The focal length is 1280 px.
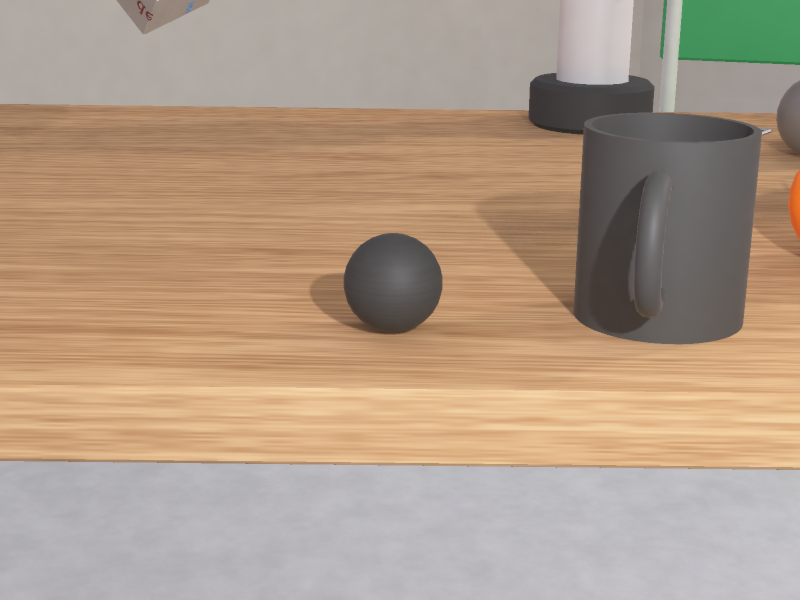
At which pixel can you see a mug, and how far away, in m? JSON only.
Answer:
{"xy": [693, 231], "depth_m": 0.491}

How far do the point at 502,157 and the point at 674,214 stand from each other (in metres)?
0.38

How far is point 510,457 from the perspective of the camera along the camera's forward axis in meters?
0.46

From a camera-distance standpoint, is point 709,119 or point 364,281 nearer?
point 364,281

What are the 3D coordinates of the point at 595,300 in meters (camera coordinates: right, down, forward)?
(0.079, 0.000, 0.517)

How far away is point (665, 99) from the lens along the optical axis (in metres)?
2.39

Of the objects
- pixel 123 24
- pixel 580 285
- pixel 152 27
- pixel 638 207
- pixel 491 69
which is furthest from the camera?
pixel 491 69

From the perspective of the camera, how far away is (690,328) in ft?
1.65

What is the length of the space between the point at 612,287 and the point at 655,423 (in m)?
0.07

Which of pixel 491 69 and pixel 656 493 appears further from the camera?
pixel 491 69

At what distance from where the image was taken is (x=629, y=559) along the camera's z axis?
1760mm

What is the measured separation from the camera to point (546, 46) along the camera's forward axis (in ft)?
15.50

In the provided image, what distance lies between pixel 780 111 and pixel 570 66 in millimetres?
167

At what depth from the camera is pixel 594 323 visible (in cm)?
51.9

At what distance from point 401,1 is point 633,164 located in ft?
13.12

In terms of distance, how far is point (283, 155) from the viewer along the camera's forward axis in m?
0.86

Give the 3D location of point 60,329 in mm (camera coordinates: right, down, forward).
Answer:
(-137, 12, 513)

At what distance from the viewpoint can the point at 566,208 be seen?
72.2 centimetres
